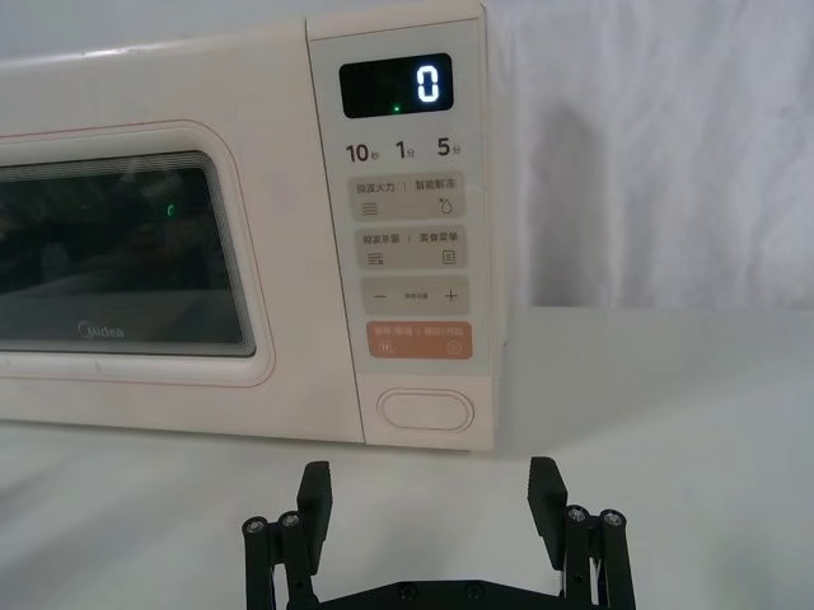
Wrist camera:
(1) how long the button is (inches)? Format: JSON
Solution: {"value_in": 2.2}
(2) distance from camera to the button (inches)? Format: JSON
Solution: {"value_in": 11.6}
